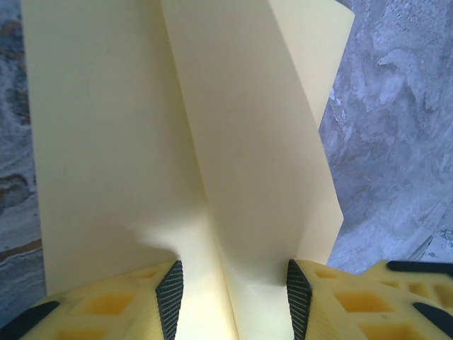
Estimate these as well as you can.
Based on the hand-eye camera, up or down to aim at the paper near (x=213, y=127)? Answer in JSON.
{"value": "up"}
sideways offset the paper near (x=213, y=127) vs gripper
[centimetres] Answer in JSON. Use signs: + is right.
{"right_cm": -0.6}
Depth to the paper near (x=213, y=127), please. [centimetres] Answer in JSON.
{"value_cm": 7.6}
